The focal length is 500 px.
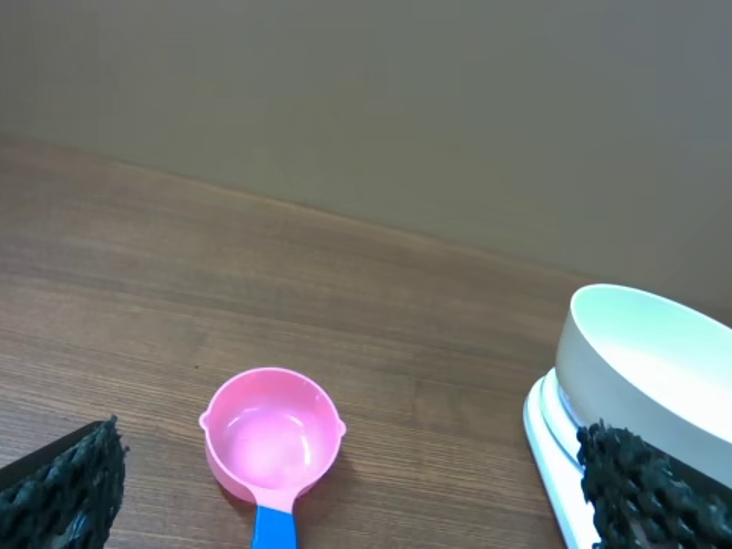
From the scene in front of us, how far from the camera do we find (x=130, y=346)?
339mm

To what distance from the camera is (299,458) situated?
0.952 ft

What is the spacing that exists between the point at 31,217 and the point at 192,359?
0.234 meters

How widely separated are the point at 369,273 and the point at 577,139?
0.294m

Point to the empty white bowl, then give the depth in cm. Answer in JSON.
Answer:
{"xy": [706, 398], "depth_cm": 36.3}

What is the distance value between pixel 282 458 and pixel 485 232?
43.4 centimetres

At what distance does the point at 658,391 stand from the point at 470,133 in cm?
33.7

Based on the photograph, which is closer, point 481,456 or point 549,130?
point 481,456

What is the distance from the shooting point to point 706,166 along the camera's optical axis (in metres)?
0.587

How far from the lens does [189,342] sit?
359 millimetres

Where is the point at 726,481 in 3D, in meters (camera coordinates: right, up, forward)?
(0.189, -0.108, 0.257)

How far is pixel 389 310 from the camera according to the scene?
1.529ft

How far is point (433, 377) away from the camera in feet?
1.304

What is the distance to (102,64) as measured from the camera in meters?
0.543

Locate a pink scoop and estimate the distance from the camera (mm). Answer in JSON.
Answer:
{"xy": [270, 436], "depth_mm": 296}

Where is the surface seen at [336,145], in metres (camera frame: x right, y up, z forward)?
(-0.035, 0.152, 0.585)

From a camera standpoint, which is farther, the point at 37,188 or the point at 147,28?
the point at 147,28

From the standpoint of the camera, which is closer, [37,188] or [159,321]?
[159,321]

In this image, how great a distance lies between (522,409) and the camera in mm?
392
